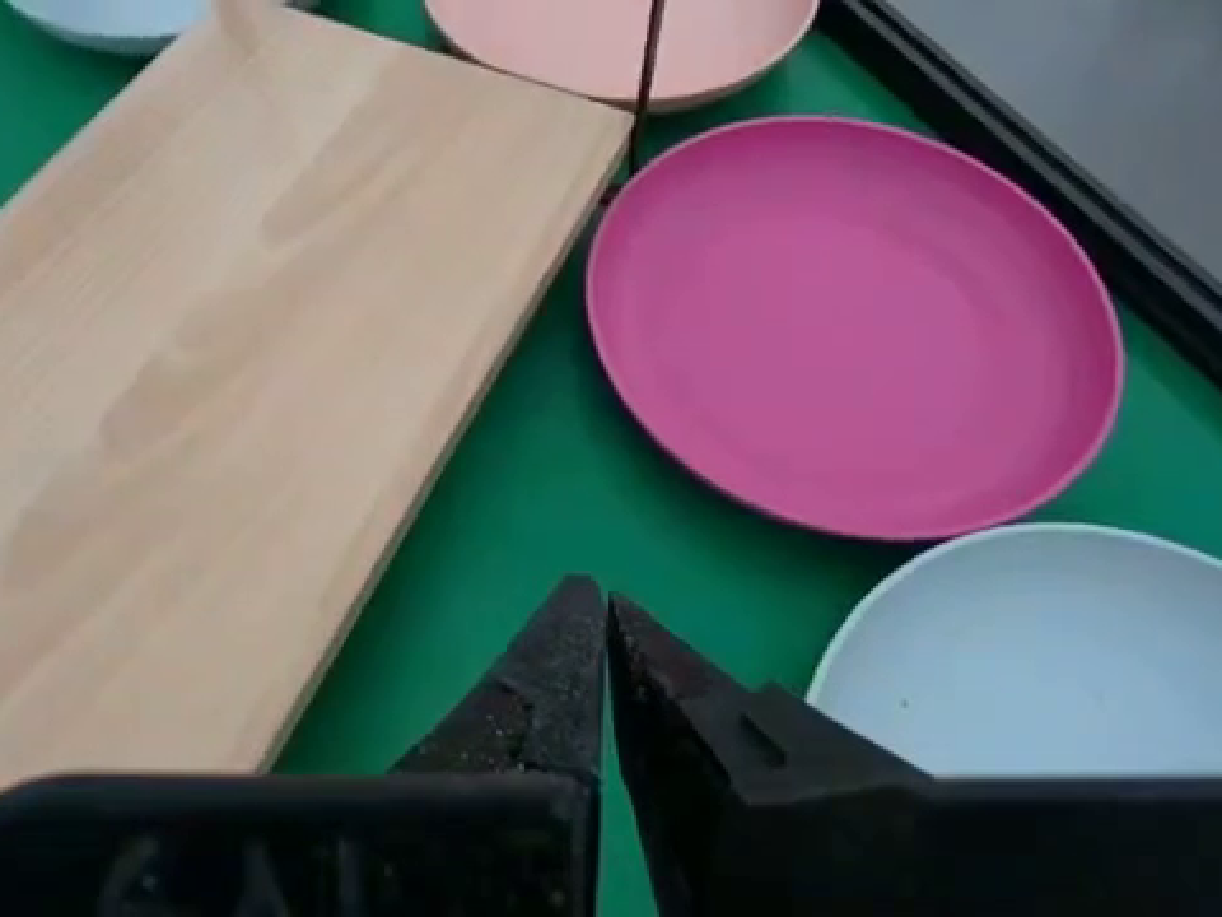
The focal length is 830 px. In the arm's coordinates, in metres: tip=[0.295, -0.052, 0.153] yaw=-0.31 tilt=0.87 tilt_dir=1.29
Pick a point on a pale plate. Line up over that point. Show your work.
Pale plate: at (1070, 650)
Spot straight below the gripper: (568, 757)
Offset right in the picture ~ 0.163 m
Offset up in the picture ~ 0.039 m
Picture right, in the arm's axes = (cos(yaw), sin(yaw)) = (cos(-0.31), sin(-0.31)) = (0.952, -0.305)
Picture up, in the arm's axes = (-sin(yaw), cos(yaw)) = (0.305, 0.952)
Move = offset right * picture right + offset up * picture up = 0.163 * (0.952, -0.305) + 0.039 * (0.305, 0.952) = (0.167, -0.013) m
Target = tip + move = (0.295, -0.052) + (0.167, -0.013) = (0.462, -0.065) m
Length of the move = sqrt(0.167**2 + (-0.013)**2) = 0.168 m
Lined up before moving (within 0.02 m)? 0.168 >= 0.02, so no
